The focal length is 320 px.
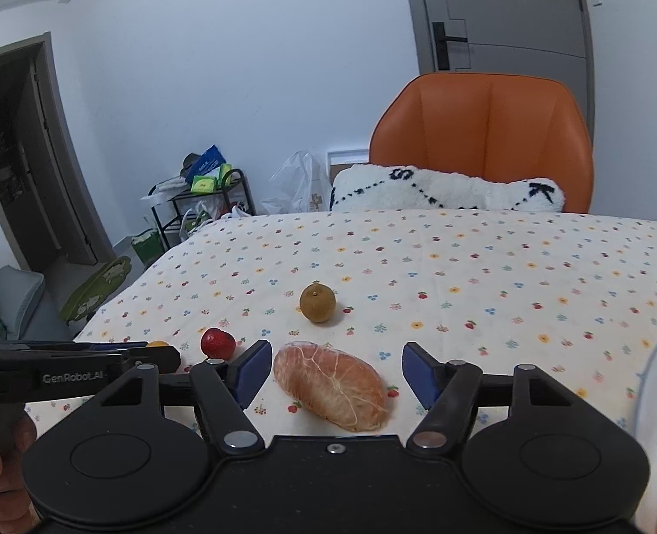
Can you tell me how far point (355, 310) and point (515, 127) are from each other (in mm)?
538

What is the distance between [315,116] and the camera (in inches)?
57.51

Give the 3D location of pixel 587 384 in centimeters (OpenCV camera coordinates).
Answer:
(15.1, 6.8, 13.3)

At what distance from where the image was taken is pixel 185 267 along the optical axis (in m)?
0.34

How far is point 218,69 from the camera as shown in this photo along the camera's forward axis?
1407 mm

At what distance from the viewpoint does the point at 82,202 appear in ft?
6.47

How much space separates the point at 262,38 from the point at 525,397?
1715mm

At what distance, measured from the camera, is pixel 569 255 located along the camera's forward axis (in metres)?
0.23

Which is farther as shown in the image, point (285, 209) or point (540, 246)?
point (285, 209)

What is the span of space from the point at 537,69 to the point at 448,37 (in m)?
0.44

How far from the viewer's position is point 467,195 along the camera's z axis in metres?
0.54

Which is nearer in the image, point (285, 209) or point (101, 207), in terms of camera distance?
point (285, 209)

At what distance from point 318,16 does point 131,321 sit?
59.76 inches

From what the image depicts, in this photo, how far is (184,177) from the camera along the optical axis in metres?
1.65

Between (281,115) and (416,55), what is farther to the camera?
(281,115)

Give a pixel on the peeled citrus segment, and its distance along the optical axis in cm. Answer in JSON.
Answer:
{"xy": [331, 386], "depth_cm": 16.1}

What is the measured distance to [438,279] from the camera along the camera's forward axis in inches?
9.59

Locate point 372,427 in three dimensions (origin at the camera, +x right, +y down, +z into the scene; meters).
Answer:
(0.022, 0.082, 0.148)
